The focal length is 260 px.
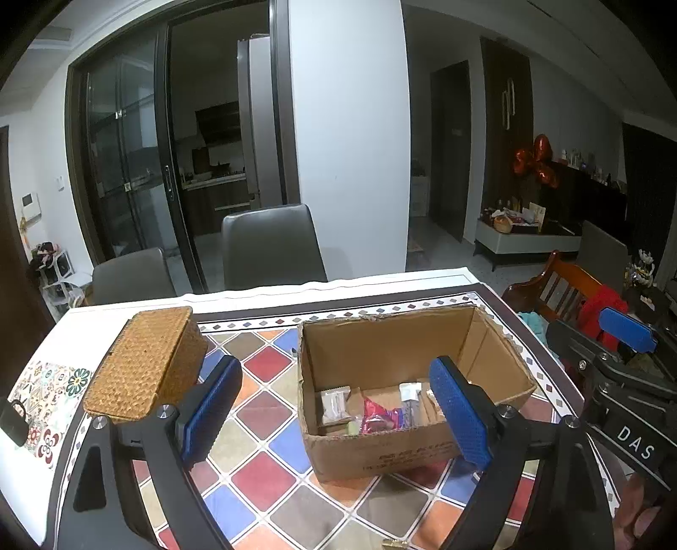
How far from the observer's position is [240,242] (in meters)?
0.97

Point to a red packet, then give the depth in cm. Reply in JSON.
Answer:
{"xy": [379, 419], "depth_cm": 30.0}

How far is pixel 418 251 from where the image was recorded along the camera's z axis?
1941 millimetres

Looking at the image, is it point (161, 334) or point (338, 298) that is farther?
point (338, 298)

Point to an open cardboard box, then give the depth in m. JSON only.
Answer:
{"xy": [383, 446], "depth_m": 0.194}

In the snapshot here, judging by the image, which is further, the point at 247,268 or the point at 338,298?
the point at 247,268

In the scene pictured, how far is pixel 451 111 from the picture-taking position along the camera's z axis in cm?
232.8

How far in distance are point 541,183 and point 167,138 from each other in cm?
302.7

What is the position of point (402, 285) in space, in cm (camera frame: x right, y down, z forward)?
(16.8, -0.6, 64.4)

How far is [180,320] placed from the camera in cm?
40.7

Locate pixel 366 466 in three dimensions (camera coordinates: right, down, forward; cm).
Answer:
(3.3, 18.7, 22.4)

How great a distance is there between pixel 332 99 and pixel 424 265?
131.0cm

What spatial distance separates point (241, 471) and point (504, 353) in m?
0.36

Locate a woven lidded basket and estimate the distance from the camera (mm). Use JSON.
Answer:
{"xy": [146, 366], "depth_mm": 309}

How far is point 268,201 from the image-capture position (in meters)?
1.44

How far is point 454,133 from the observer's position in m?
2.41

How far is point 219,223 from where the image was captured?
315.5 centimetres

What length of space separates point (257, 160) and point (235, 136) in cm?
212.6

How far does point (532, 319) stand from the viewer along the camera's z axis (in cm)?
65.0

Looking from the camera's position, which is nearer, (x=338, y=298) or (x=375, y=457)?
(x=375, y=457)
